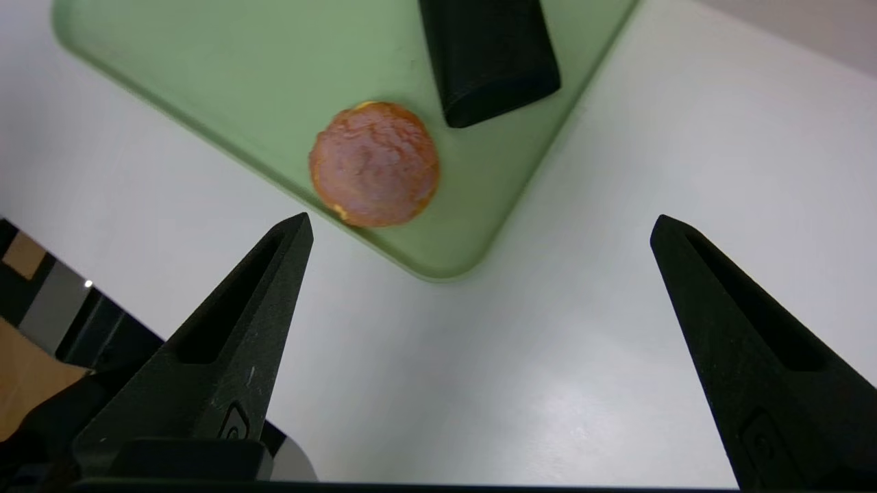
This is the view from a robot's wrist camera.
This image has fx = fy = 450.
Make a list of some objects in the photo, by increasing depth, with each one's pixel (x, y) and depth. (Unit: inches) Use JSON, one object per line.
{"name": "black rectangular object", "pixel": [490, 59], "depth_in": 9.6}
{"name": "green tray", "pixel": [257, 80], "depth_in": 12.2}

